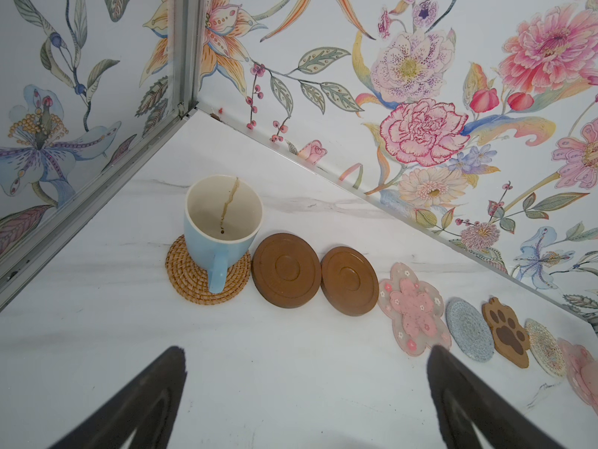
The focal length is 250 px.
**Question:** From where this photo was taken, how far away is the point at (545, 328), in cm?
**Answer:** 56.2 cm

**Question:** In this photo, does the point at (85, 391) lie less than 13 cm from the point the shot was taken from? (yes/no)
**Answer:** No

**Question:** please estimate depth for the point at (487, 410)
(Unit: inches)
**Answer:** 2.6 in

